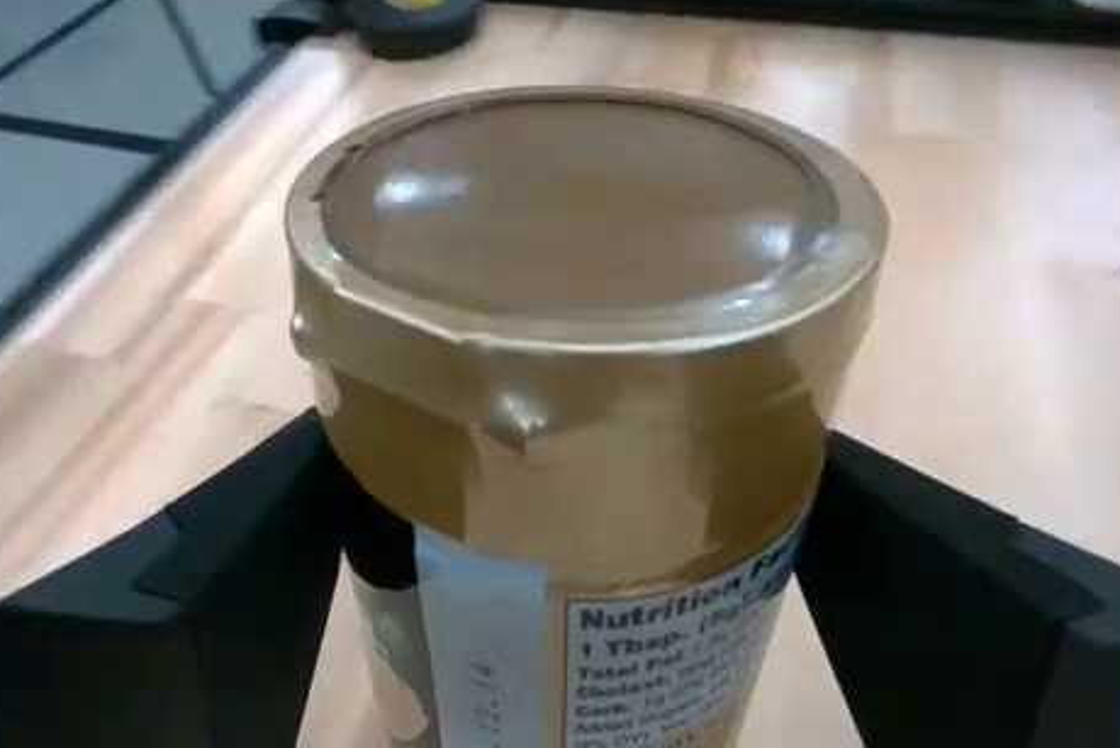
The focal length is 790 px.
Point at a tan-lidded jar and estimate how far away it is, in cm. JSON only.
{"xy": [590, 252], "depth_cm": 7.4}
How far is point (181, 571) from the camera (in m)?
0.063
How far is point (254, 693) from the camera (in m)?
0.072
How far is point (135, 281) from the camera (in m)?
0.322
